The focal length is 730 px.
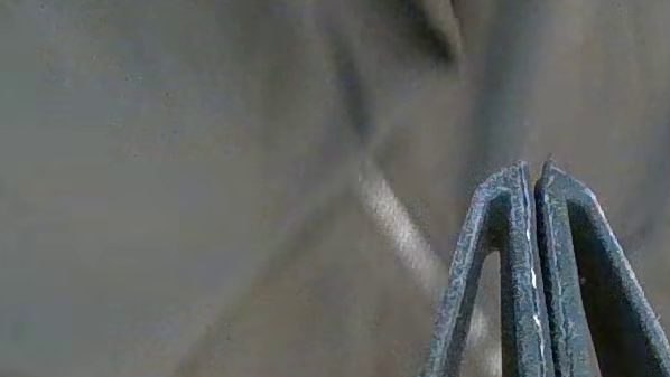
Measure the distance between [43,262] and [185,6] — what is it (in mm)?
97

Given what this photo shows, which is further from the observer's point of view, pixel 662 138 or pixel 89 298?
pixel 662 138

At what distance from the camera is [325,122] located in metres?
0.280

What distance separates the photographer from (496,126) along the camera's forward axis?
32.1cm

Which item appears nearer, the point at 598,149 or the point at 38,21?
the point at 38,21

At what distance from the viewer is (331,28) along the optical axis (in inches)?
11.05

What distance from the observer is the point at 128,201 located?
0.259 m

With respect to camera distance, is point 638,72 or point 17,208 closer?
point 17,208

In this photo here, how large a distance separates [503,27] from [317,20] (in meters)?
0.094

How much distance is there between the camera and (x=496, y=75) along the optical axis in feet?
1.050

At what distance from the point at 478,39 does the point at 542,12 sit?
0.126 ft

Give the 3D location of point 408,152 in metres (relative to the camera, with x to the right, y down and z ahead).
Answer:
(0.032, -0.015, 0.301)

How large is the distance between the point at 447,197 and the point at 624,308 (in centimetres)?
21.7

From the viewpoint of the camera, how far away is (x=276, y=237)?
274 millimetres

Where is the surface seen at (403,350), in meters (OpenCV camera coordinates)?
(0.030, 0.067, 0.299)

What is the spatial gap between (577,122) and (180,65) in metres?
0.186

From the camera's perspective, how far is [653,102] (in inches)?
14.31

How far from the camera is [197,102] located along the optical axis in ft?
0.866

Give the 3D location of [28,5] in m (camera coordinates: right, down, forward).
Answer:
(-0.093, -0.057, 0.246)

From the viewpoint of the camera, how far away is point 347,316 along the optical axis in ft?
0.941

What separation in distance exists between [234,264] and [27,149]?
0.075m
